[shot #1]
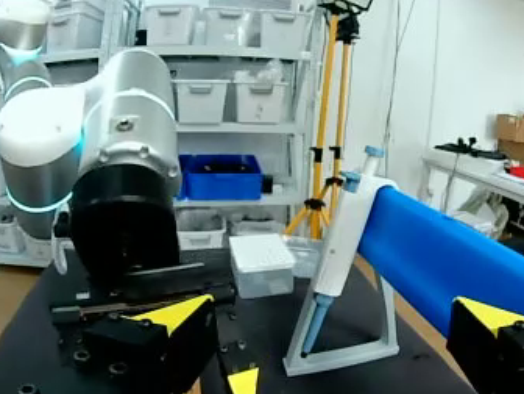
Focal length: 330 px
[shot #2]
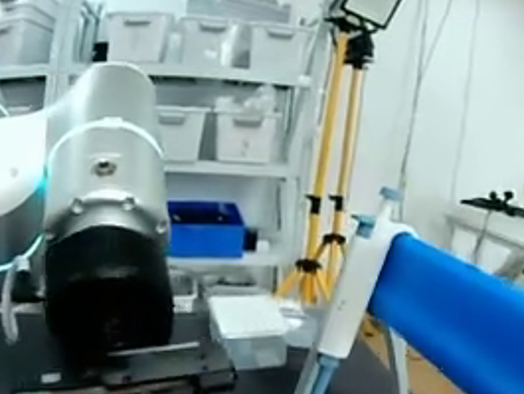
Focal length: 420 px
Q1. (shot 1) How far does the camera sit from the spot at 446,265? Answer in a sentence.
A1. The range from the camera to the spot at 446,265 is 18.4 centimeters.

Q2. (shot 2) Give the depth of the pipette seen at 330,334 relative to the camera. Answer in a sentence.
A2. The estimated depth of the pipette seen at 330,334 from the camera is 31.9 centimeters.

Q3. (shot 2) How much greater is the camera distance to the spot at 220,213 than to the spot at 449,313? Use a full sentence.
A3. The distance from the camera to the spot at 220,213 minus the distance to the spot at 449,313 comes out to 201.9 centimeters.

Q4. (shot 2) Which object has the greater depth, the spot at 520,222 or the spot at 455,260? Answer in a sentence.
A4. Between the spot at 520,222 and the spot at 455,260, the more distant from the lens is the spot at 520,222.

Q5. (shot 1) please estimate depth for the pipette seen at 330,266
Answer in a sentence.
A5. The pipette seen at 330,266 has a depth from the camera of 29.2 centimeters.

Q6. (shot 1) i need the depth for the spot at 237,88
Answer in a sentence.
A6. From where the picture was taken, the spot at 237,88 is about 168.0 centimeters away.

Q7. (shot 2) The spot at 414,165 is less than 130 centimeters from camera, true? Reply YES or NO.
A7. NO

